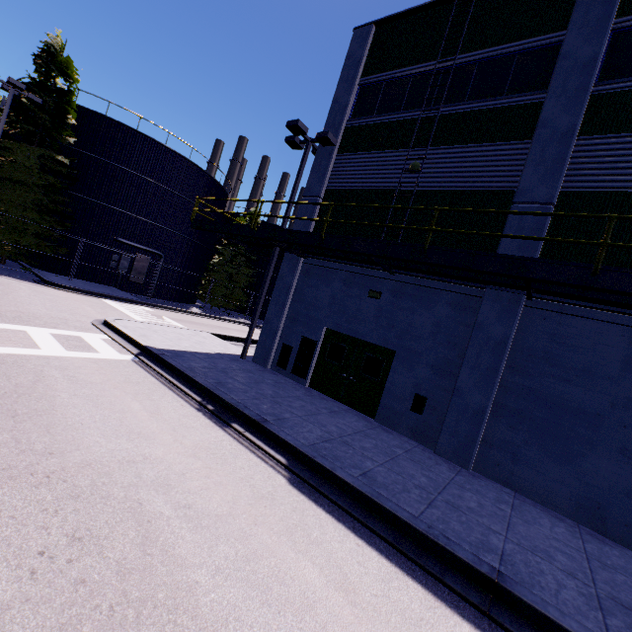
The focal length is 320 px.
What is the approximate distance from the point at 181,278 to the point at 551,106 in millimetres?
28456

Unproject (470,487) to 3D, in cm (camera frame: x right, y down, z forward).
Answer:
(362, 401, 739)

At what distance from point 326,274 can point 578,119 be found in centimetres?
848

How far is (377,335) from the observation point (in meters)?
10.8

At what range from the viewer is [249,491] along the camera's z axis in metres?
5.13

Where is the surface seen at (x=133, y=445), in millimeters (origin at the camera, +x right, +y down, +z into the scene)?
(-3106, 2214, 5387)

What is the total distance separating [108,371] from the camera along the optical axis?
27.1ft

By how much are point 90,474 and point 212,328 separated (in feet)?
57.7

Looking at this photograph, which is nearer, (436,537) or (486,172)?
(436,537)

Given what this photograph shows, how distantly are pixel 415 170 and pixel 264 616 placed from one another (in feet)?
38.5

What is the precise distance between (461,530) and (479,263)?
499 cm

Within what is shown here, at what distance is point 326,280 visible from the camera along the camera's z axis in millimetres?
12414

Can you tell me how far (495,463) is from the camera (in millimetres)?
8297

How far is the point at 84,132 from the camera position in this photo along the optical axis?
2306 cm

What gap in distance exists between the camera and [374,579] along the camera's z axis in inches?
162

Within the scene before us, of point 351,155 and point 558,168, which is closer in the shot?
point 558,168

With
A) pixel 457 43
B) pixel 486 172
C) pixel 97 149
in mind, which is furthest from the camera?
pixel 97 149

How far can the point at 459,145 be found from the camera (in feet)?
33.8

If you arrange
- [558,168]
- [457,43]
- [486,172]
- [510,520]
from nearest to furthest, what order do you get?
1. [510,520]
2. [558,168]
3. [486,172]
4. [457,43]

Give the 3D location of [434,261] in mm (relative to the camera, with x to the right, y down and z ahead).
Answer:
(2673, -1231, 7098)

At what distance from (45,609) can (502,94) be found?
1442 cm

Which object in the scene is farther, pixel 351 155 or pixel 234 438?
pixel 351 155

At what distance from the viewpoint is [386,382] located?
33.9 feet
